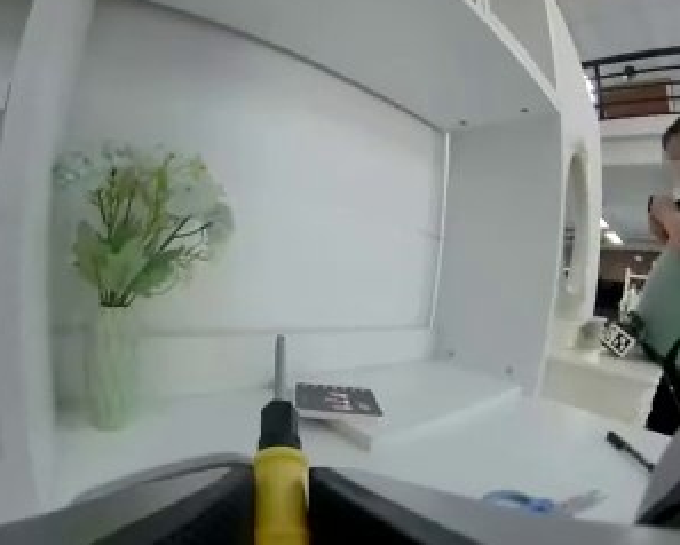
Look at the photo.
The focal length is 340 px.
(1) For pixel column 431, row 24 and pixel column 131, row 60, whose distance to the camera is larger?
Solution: Pixel column 431, row 24
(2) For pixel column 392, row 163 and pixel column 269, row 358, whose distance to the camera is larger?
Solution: Pixel column 392, row 163
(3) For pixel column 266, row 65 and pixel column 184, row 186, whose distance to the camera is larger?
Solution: Pixel column 266, row 65
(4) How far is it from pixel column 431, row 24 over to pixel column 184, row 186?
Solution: 0.378 meters
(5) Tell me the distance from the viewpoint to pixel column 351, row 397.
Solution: 0.419 meters
